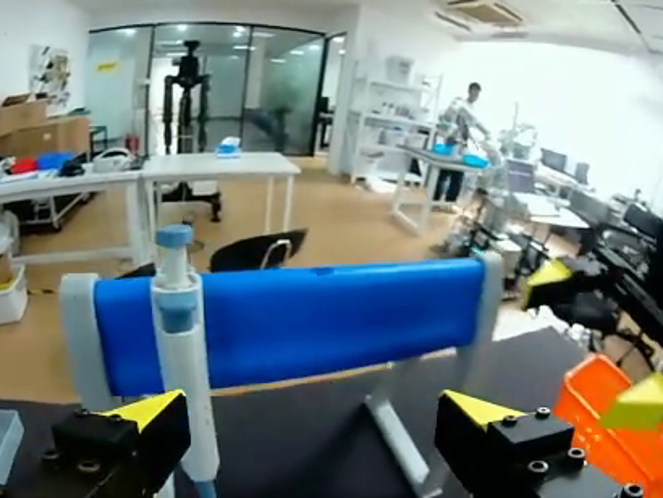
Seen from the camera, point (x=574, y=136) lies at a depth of 424 centimetres.
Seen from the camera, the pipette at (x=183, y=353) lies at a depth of 14 centimetres.
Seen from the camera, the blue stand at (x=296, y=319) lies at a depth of 20 centimetres.
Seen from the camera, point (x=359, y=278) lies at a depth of 21 centimetres.
